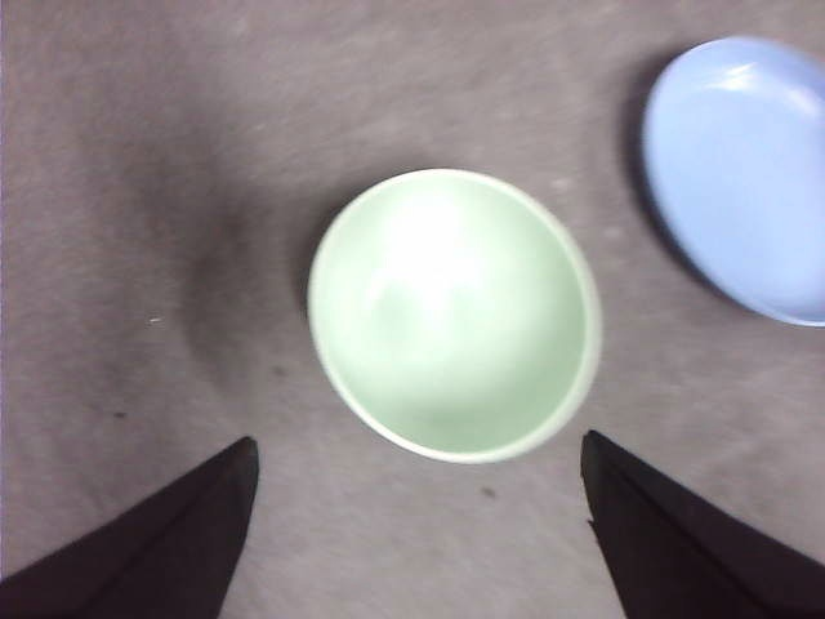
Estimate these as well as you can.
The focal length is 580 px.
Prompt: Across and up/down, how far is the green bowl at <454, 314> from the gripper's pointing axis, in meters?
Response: 0.016 meters to the right, 0.041 meters down.

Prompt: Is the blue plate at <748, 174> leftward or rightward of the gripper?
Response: Right.

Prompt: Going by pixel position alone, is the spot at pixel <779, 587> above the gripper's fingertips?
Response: No.

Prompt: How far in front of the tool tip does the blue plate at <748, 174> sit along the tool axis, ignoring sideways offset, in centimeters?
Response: Approximately 29.8 centimeters.

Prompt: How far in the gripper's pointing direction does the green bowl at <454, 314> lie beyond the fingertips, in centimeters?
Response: Approximately 18.9 centimeters.

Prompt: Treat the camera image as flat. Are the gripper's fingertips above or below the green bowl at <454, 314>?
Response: Below.

